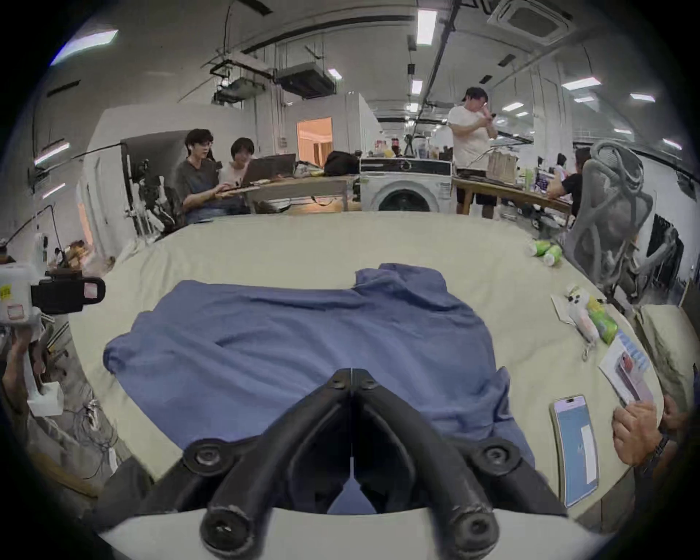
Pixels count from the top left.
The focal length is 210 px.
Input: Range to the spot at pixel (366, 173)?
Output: 1.195 metres
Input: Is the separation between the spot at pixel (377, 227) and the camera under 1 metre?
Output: Yep
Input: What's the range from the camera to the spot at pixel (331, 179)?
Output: 1.097 metres
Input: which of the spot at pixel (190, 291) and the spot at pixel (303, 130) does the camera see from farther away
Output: The spot at pixel (303, 130)
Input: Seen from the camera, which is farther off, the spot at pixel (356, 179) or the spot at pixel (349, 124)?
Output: The spot at pixel (349, 124)
